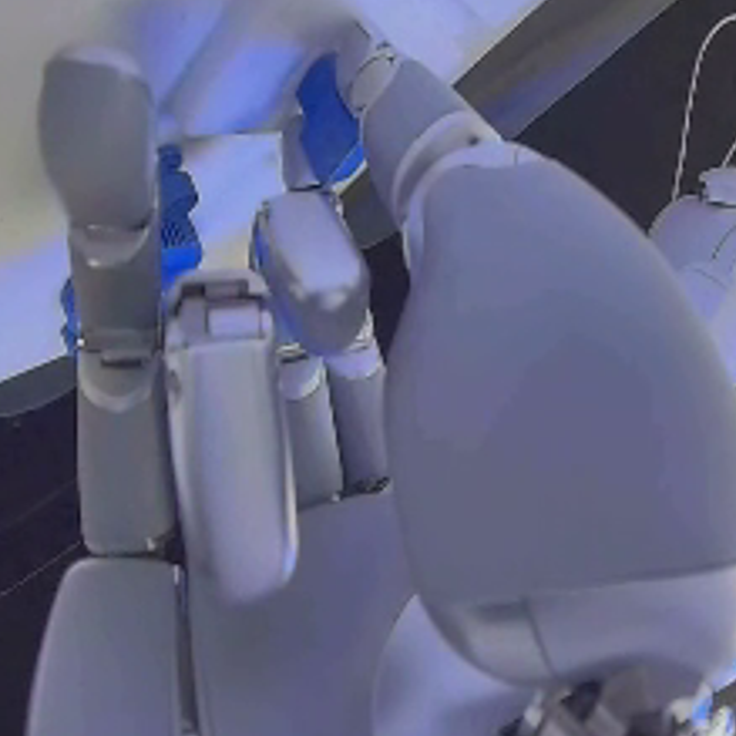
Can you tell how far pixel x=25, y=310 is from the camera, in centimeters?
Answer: 15.0 cm
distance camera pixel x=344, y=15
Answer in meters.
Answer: 0.110 m
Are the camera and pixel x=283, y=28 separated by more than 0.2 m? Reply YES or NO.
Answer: NO
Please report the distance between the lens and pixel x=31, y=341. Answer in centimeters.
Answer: 17.8 cm
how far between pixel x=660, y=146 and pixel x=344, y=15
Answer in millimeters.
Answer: 632 mm
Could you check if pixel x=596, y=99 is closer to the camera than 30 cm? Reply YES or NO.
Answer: NO
